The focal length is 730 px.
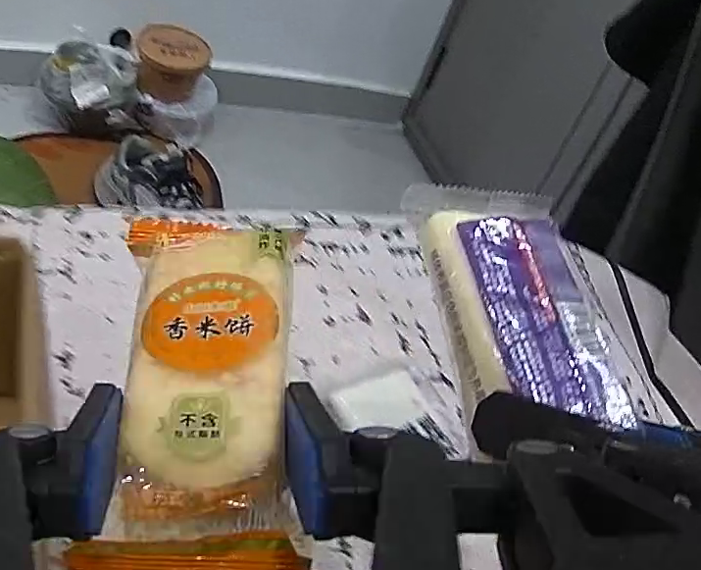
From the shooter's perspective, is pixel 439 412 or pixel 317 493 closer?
pixel 317 493

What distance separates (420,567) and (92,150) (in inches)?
46.58

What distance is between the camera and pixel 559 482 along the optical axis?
9.5 cm

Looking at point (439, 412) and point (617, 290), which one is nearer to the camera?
point (439, 412)

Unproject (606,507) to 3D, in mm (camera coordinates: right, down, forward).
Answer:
(35, 30, 91)

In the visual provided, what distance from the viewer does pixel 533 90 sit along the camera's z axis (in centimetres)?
124.6

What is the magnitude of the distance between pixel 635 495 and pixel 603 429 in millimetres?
82

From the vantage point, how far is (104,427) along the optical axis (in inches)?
4.78

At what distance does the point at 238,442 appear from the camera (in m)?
0.140

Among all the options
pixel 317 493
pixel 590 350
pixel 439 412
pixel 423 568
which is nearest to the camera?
pixel 423 568

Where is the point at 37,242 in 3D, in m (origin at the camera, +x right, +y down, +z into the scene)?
(-0.167, -0.022, 0.366)

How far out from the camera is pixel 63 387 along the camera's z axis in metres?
0.321

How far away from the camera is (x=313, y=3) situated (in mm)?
1341

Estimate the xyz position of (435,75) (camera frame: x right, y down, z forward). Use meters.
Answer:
(0.190, -0.437, 1.504)

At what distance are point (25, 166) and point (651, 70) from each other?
2.993 ft

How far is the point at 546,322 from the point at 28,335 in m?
0.167

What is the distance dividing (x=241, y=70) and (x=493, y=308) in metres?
1.261

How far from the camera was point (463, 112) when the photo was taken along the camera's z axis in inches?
56.33

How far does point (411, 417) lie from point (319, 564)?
8.3cm

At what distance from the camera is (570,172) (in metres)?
1.180

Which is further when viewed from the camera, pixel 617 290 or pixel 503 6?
pixel 503 6

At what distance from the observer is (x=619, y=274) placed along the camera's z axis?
52.0 cm

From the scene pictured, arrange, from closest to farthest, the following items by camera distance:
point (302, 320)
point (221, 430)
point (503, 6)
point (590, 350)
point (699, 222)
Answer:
point (221, 430)
point (590, 350)
point (302, 320)
point (699, 222)
point (503, 6)
